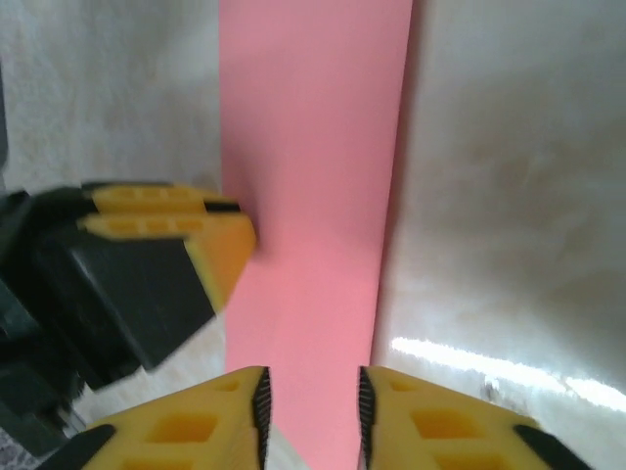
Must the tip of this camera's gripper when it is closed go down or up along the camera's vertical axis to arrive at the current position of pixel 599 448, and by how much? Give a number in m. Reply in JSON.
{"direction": "down", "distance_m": 0.019}

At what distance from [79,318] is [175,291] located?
3.4 cm

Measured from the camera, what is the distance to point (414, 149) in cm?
11.8

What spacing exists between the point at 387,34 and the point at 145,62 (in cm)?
16.0

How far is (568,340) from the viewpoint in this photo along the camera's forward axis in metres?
0.10

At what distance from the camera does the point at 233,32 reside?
0.533ft

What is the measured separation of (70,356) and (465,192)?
5.70 inches

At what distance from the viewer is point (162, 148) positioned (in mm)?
221

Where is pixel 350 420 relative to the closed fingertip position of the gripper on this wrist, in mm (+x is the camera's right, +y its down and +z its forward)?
(15, 40, 67)

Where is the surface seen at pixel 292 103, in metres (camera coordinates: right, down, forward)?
(-0.008, -0.052, 0.147)

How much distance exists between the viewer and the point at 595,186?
0.292ft

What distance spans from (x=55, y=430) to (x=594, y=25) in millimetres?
190

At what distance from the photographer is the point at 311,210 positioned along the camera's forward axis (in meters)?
0.15

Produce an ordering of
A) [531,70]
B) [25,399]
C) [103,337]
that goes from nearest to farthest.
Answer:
1. [531,70]
2. [25,399]
3. [103,337]

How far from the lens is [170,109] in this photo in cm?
20.7

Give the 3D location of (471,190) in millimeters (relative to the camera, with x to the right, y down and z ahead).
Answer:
(45, -14, 108)

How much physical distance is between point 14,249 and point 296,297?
102 mm

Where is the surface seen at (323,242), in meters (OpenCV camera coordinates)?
(0.004, 0.001, 0.151)

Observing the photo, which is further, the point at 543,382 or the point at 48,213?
the point at 48,213

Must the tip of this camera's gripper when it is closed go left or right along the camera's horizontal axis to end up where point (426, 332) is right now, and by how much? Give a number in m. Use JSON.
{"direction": "right", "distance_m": 0.037}

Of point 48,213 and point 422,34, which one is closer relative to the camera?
point 422,34

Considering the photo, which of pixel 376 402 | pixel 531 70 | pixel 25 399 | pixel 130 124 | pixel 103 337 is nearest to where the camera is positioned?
pixel 376 402

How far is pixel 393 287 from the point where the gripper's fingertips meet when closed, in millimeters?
51

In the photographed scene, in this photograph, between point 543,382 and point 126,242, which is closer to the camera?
point 543,382

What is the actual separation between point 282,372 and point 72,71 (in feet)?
0.91

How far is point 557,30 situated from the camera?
0.290 feet

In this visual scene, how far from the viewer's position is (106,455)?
0.06m
